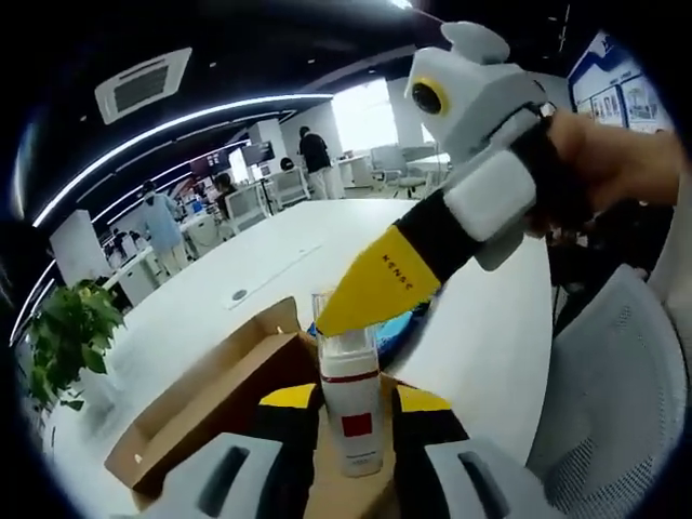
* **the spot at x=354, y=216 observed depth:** 779 millimetres
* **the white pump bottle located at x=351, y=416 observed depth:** 99 millimetres
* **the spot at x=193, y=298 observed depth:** 543 millimetres
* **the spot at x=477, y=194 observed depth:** 61 millimetres
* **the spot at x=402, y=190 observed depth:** 3146 millimetres
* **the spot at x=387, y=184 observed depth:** 2908 millimetres
